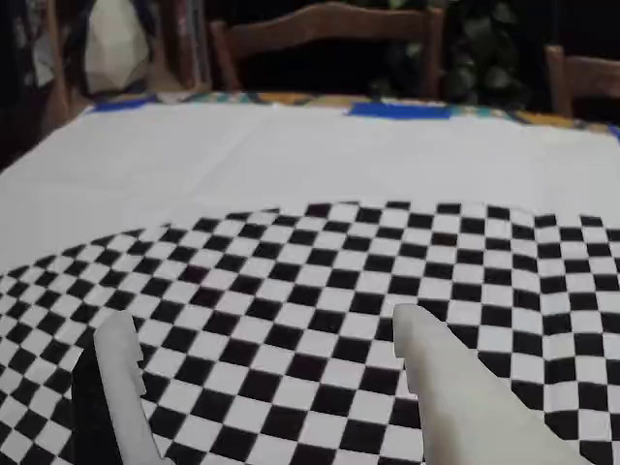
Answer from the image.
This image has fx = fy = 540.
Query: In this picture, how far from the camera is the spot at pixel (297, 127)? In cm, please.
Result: Close to 56.5 cm.
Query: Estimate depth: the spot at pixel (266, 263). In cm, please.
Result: It's about 36.3 cm away.
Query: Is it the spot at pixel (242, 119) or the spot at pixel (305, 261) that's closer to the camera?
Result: That would be the spot at pixel (305, 261).
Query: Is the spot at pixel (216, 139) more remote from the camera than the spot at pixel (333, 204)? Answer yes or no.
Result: yes
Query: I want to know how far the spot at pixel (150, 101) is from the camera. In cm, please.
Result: Around 68.5 cm.
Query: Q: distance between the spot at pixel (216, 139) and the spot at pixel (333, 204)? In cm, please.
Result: That's roughly 19.6 cm.
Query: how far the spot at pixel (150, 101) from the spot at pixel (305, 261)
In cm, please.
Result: Straight line: 45.3 cm.
